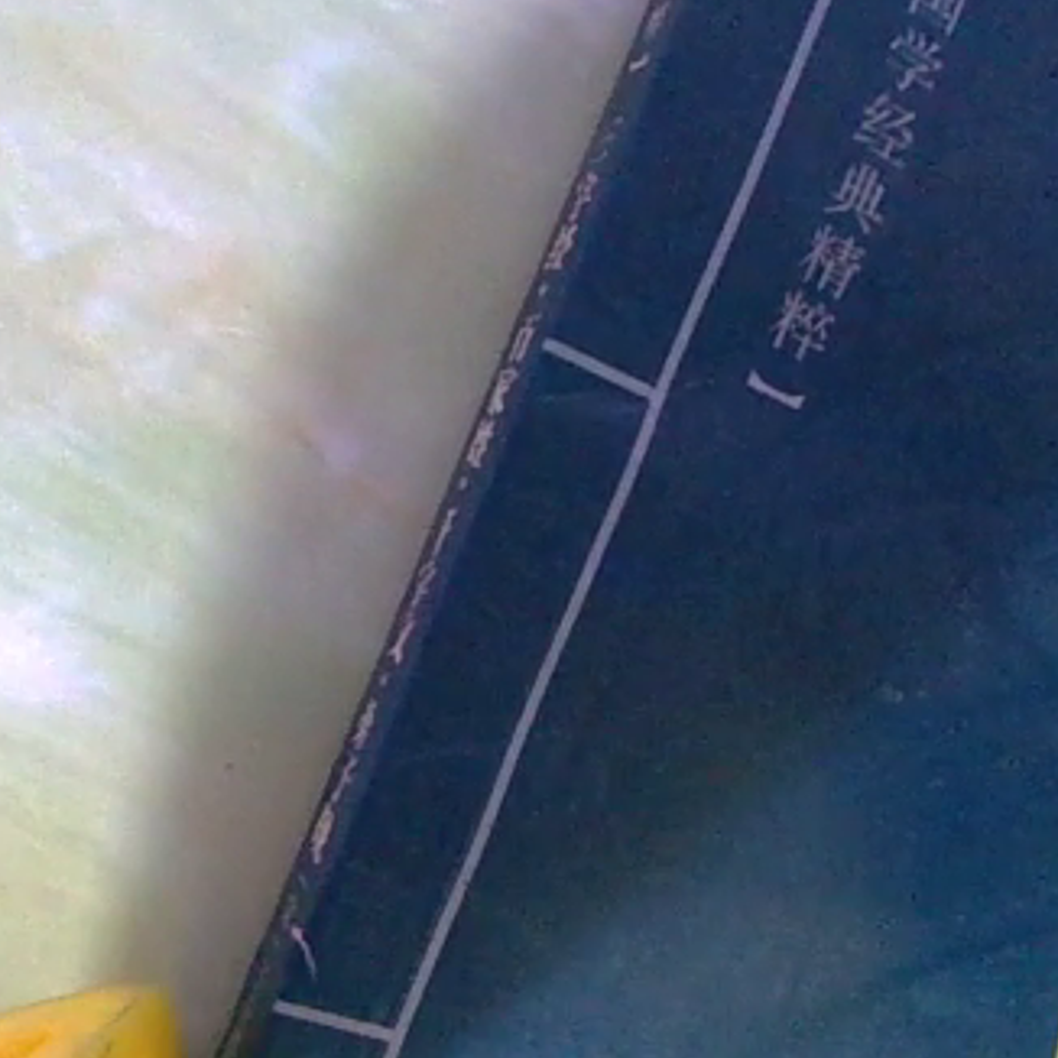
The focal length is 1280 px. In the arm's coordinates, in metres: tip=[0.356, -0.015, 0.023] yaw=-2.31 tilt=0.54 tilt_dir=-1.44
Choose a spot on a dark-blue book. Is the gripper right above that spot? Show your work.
Dark-blue book: at (929, 608)
Where the gripper would land: (604, 960)
Gap right in the image ≈ 0.027 m
Gap up in the image ≈ 0.026 m
Image right, in the arm's axes = (cos(yaw), sin(yaw)) = (cos(-2.31), sin(-2.31)) = (-0.674, -0.739)
Image up, in the arm's axes = (-sin(yaw), cos(yaw)) = (0.739, -0.674)
Move = gap right × image right + gap up × image up = 0.027 × (-0.674, -0.739) + 0.026 × (0.739, -0.674) = (0.001, -0.037) m
Target = tip + move = (0.356, -0.015) + (0.001, -0.037) = (0.357, -0.052) m
Length of the move = √(0.001² + (-0.037)²) = 0.037 m
Lined up (within 0.02 m)? 0.037 ≥ 0.02, so no
